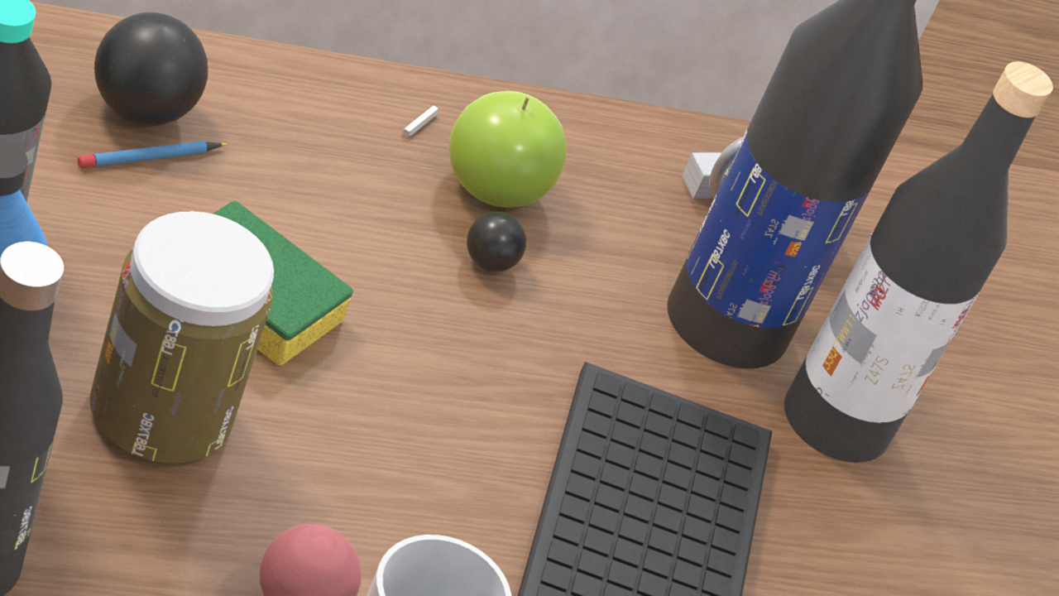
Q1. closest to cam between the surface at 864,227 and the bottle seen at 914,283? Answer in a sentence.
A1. For the surface at 864,227 versus the bottle seen at 914,283, closer to the camera is the bottle seen at 914,283.

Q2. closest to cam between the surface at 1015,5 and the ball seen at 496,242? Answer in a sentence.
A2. For the surface at 1015,5 versus the ball seen at 496,242, closer to the camera is the ball seen at 496,242.

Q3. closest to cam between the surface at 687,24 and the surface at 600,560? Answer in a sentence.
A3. For the surface at 687,24 versus the surface at 600,560, closer to the camera is the surface at 600,560.

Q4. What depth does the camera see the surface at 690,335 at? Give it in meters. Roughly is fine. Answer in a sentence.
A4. Relative to the camera, the surface at 690,335 sits at a depth of 1.6 m.

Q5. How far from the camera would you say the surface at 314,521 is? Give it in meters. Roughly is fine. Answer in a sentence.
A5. The camera sees the surface at 314,521 at a depth of 1.4 m.

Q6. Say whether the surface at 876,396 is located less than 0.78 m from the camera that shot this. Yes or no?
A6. no

